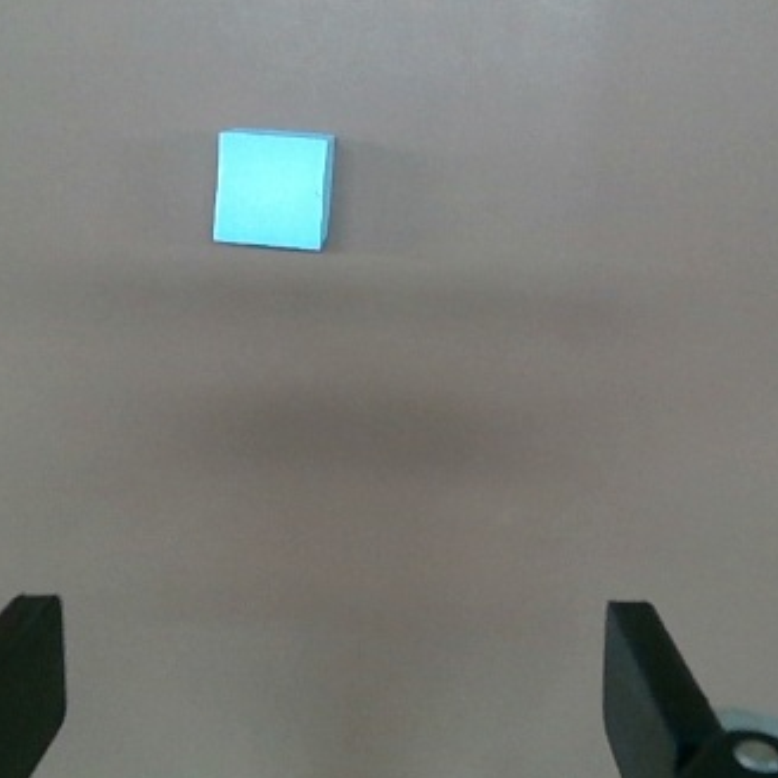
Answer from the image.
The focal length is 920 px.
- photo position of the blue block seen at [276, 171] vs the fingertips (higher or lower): higher
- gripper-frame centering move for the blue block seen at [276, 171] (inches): left by 2 and up by 3
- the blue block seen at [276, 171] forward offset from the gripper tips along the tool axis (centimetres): 36
